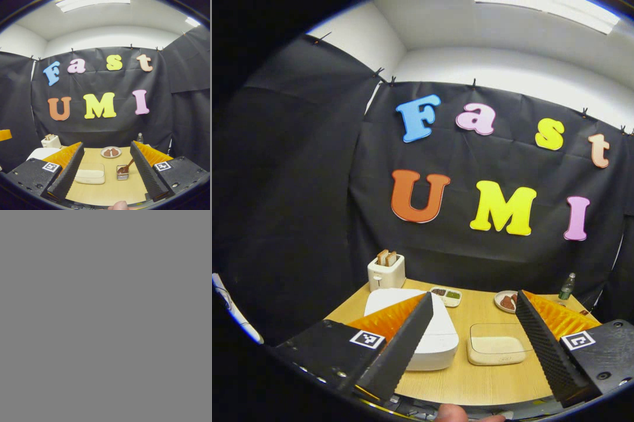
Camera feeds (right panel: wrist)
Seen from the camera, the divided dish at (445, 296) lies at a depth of 31 in.
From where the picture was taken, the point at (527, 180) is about 34 in away.
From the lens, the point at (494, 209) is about 36 in away.
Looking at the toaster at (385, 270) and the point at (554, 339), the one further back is the toaster at (385, 270).
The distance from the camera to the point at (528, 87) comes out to 32 in.
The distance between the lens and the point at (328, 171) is 35 in.
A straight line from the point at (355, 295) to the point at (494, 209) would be 33 in long.
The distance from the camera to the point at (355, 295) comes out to 28 in.
